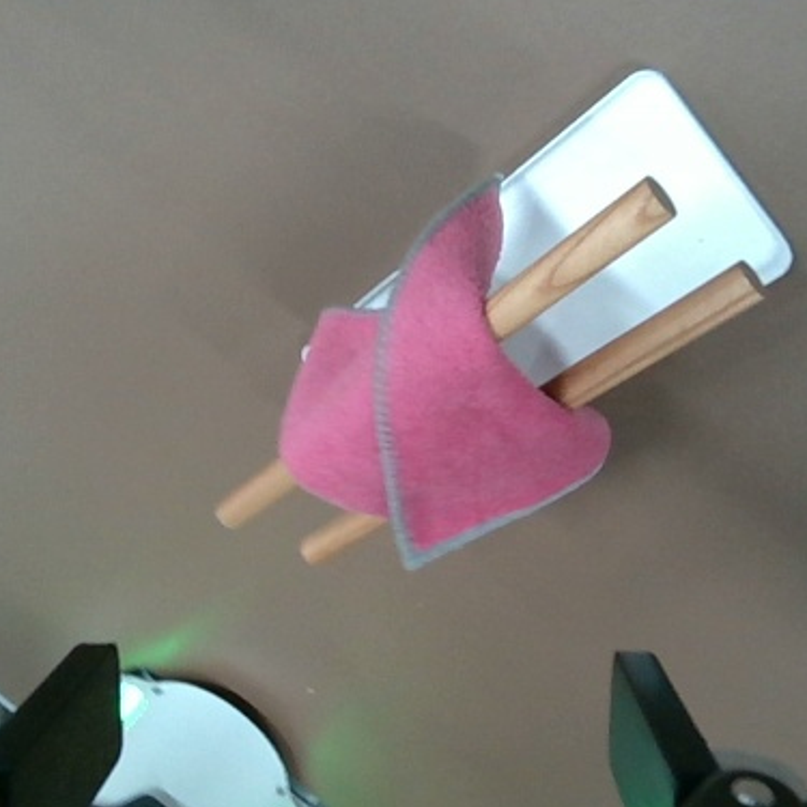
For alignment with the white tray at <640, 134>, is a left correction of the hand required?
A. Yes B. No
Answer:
B. No
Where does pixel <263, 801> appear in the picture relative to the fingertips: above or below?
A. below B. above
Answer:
A. below
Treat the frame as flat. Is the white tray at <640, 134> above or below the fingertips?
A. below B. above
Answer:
B. above
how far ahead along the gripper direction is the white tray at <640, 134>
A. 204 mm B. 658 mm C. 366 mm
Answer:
A. 204 mm
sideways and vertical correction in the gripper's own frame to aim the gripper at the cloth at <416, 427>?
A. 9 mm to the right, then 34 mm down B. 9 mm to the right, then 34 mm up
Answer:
B. 9 mm to the right, then 34 mm up
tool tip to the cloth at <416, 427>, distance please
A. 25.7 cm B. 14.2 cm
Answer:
B. 14.2 cm
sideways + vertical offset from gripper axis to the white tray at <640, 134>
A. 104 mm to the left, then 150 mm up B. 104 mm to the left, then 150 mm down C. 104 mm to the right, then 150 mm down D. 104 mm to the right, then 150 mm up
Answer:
D. 104 mm to the right, then 150 mm up
